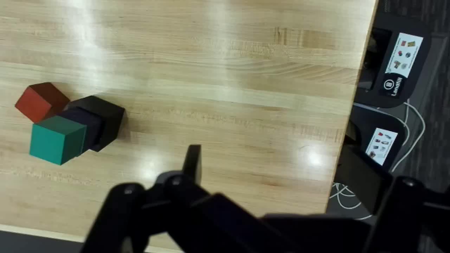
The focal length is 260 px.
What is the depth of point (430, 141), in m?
1.23
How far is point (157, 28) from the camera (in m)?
0.43
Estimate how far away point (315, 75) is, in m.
0.43
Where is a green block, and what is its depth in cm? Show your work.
Position in the image: (58, 133)
Edge pixels: (49, 161), (64, 118)
Size in the image = sqrt((64 - 49)^2 + (161 - 118)^2) = 46 px
Real size ≈ 6.3 cm
Distance from the camera = focal length * real size / size in the image = 260 * 6.3 / 46 = 35.6 cm
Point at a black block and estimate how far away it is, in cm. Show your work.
Position in the image: (110, 111)
Edge pixels: (89, 96), (113, 140)
Size in the image = sqrt((113 - 89)^2 + (140 - 96)^2) = 50 px
Real size ≈ 8.8 cm
Distance from the camera = focal length * real size / size in the image = 260 * 8.8 / 50 = 45.8 cm
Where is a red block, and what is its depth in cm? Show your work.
Position in the image: (43, 101)
Edge pixels: (28, 117), (55, 87)
Size in the image = sqrt((55 - 28)^2 + (117 - 87)^2) = 40 px
Real size ≈ 6.8 cm
Distance from the camera = focal length * real size / size in the image = 260 * 6.8 / 40 = 44.2 cm
